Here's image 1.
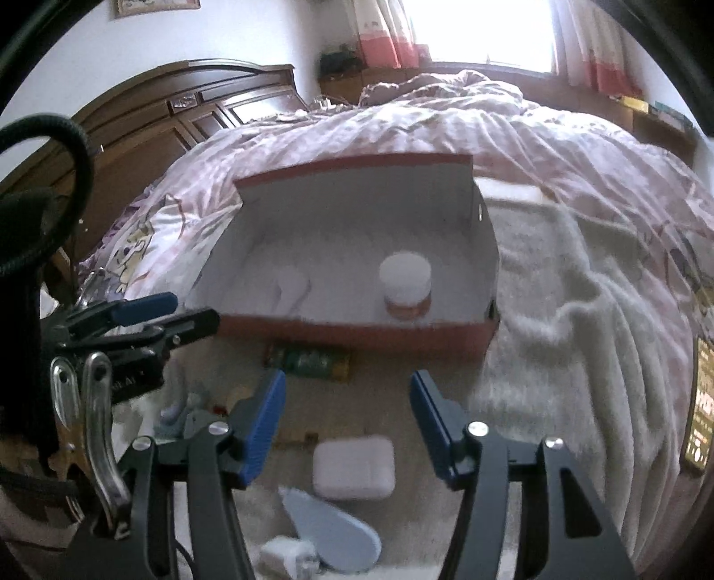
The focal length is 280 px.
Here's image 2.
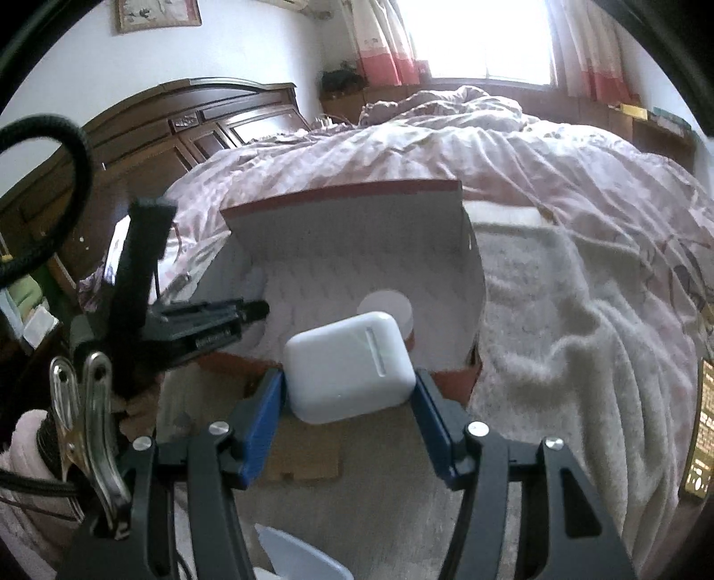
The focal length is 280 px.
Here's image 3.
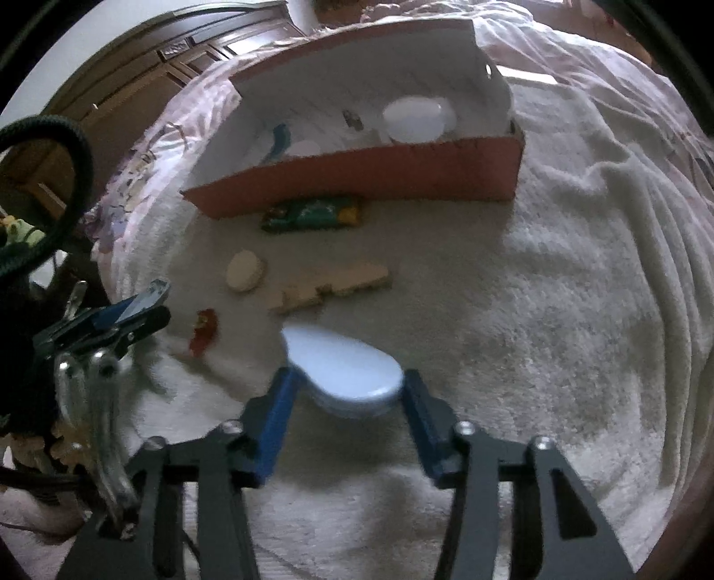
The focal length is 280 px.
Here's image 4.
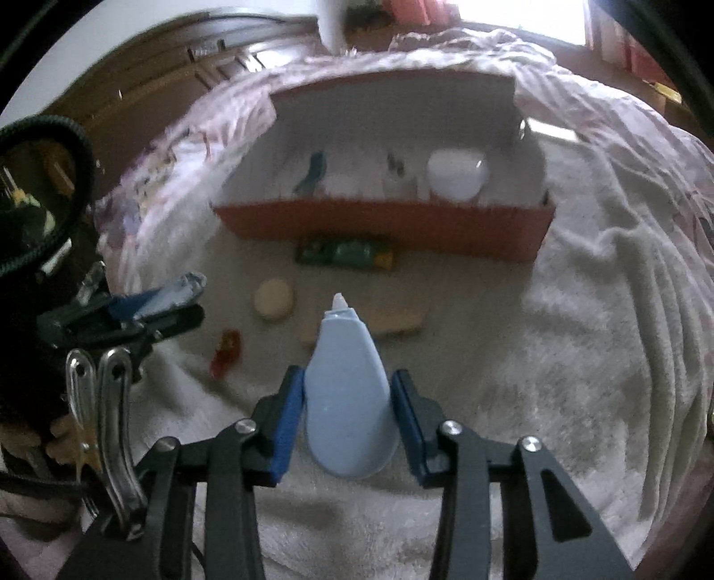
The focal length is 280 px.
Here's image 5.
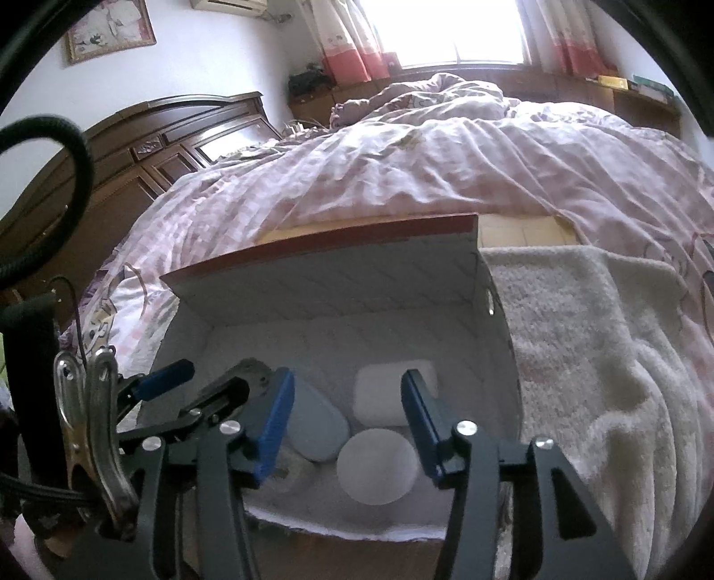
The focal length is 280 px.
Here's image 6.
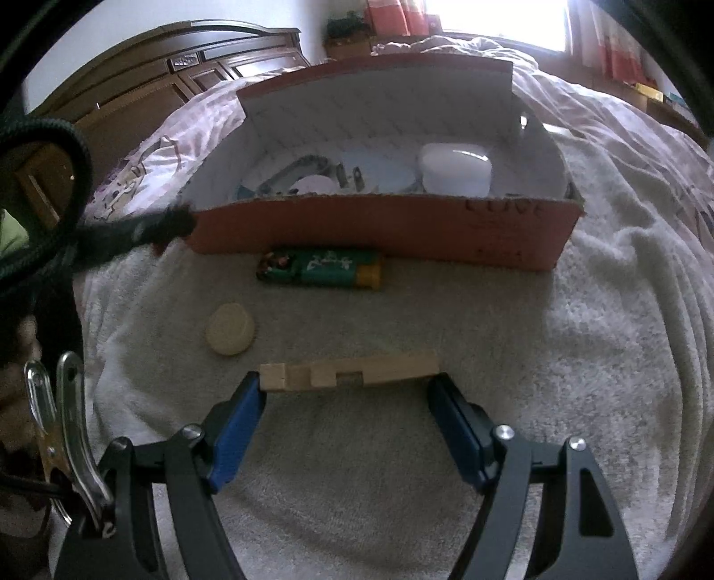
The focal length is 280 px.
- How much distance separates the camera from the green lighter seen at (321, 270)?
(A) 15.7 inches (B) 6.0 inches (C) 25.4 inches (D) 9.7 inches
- B
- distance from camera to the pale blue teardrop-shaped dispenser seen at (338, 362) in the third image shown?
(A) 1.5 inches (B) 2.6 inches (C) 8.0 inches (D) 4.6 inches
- D
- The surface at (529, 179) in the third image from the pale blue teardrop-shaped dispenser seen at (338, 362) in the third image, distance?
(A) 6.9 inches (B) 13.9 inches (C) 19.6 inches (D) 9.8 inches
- A
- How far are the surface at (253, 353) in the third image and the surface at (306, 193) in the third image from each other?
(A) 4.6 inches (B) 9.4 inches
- A
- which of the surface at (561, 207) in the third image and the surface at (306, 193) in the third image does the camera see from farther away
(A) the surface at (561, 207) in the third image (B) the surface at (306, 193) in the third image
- B
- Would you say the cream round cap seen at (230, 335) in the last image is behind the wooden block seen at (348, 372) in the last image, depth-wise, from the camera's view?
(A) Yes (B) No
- A
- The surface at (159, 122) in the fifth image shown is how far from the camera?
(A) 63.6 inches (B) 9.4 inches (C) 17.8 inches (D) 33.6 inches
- D
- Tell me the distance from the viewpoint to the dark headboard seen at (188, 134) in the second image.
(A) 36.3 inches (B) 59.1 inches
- A
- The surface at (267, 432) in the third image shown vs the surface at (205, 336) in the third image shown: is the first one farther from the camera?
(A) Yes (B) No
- B
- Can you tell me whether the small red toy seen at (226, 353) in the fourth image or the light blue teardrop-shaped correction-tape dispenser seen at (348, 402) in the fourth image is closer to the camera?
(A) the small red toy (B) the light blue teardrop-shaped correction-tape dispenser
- B
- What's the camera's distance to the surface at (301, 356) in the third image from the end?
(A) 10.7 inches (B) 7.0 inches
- B
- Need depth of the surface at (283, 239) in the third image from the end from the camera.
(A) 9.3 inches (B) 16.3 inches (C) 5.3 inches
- A
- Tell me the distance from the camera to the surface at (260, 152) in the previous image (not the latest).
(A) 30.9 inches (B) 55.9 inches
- A
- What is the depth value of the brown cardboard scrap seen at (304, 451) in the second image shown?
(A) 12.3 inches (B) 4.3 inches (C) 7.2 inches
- C
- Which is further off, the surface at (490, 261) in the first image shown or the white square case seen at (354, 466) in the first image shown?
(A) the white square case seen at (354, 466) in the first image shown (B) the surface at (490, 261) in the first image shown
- B
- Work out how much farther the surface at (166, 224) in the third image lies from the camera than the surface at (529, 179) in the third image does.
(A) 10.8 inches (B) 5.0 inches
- B
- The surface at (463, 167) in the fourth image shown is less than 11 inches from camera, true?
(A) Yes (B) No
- A
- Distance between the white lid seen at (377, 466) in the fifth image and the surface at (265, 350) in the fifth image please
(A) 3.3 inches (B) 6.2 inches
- B
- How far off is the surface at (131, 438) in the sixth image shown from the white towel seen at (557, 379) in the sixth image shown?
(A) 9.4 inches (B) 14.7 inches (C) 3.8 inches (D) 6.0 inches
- A
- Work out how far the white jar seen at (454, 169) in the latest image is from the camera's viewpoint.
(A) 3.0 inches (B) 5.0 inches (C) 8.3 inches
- B
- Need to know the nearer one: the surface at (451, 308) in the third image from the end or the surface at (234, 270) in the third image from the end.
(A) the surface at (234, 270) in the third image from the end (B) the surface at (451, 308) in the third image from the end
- B
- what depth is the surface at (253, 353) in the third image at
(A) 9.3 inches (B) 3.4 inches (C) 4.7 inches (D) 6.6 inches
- D
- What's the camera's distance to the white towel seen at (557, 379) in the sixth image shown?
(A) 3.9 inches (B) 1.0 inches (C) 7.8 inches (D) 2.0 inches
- A
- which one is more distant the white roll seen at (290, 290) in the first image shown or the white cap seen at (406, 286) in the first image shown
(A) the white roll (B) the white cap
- A
